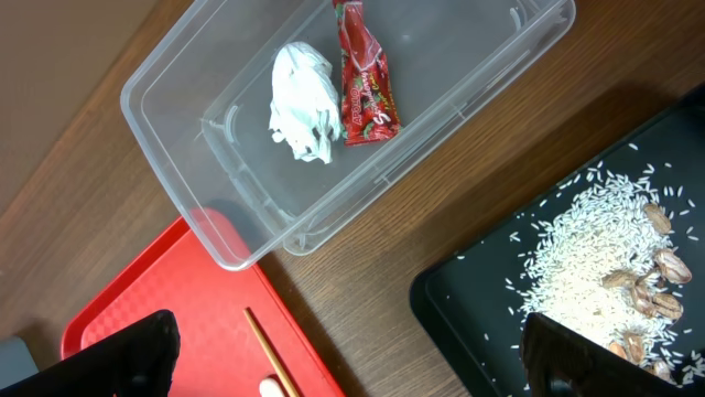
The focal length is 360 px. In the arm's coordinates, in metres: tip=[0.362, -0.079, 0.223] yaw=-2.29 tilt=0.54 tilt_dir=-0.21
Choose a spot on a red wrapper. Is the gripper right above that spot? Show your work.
Red wrapper: pixel (370, 119)
Where the gripper would land: (423, 245)
Error right in the image: about -0.043 m
Error up in the image: about 0.110 m
Image right, in the arm's axes = (cos(yaw), sin(yaw)) = (cos(-2.29), sin(-2.29)) = (-0.659, -0.752)
Image up, in the arm's axes = (-sin(yaw), cos(yaw)) = (0.752, -0.659)
Move = error right * image right + error up * image up = -0.043 * (-0.659, -0.752) + 0.110 * (0.752, -0.659) = (0.111, -0.040) m
Target = tip + move = (0.362, -0.079) + (0.111, -0.040) = (0.473, -0.119) m
Distance to move = sqrt(0.111^2 + (-0.040)^2) = 0.118 m
Lined up (within 0.02 m)? 0.118 >= 0.02, so no
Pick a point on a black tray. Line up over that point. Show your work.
Black tray: pixel (461, 297)
Where the gripper would land: (423, 245)
Error right in the image: about 0.031 m
Error up in the image: about -0.043 m
Image right, in the arm's axes = (cos(yaw), sin(yaw)) = (cos(-2.29), sin(-2.29)) = (-0.659, -0.752)
Image up, in the arm's axes = (-sin(yaw), cos(yaw)) = (0.752, -0.659)
Move = error right * image right + error up * image up = 0.031 * (-0.659, -0.752) + (-0.043) * (0.752, -0.659) = (-0.053, 0.005) m
Target = tip + move = (0.362, -0.079) + (-0.053, 0.005) = (0.309, -0.074) m
Distance to move = sqrt((-0.053)^2 + 0.005^2) = 0.053 m
Lined up before moving (within 0.02 m)? 0.053 >= 0.02, so no
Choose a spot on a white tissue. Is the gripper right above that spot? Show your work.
White tissue: pixel (304, 98)
Where the gripper would land: (423, 245)
Error right in the image: about -0.101 m
Error up in the image: about 0.131 m
Image right, in the arm's axes = (cos(yaw), sin(yaw)) = (cos(-2.29), sin(-2.29)) = (-0.659, -0.752)
Image up, in the arm's axes = (-sin(yaw), cos(yaw)) = (0.752, -0.659)
Move = error right * image right + error up * image up = -0.101 * (-0.659, -0.752) + 0.131 * (0.752, -0.659) = (0.165, -0.010) m
Target = tip + move = (0.362, -0.079) + (0.165, -0.010) = (0.527, -0.089) m
Distance to move = sqrt(0.165^2 + (-0.010)^2) = 0.165 m
Lined up (within 0.02 m)? 0.165 >= 0.02, so no
